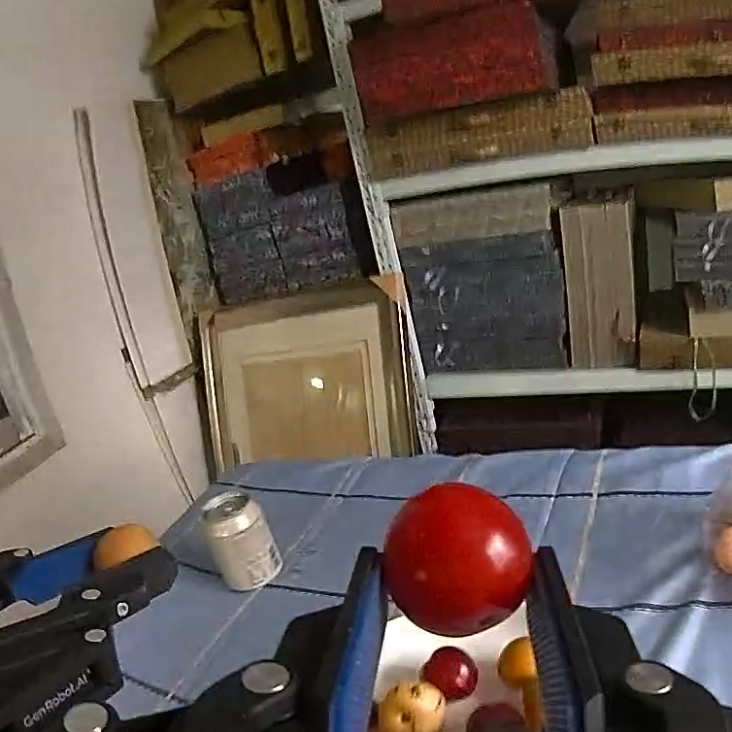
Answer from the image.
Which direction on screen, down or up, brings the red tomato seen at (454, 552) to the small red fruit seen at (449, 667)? Down.
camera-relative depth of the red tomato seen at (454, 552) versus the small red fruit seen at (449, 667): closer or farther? Closer.
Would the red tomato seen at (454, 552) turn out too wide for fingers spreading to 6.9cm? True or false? False.
